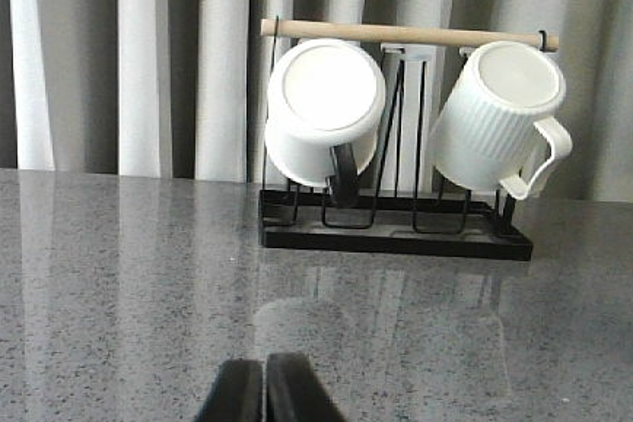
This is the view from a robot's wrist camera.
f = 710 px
**how wide would u say the cup at 506,95 is
[inches]**
3.9 in

**Estimate depth: the cup at 506,95. [inches]**
20.7 in

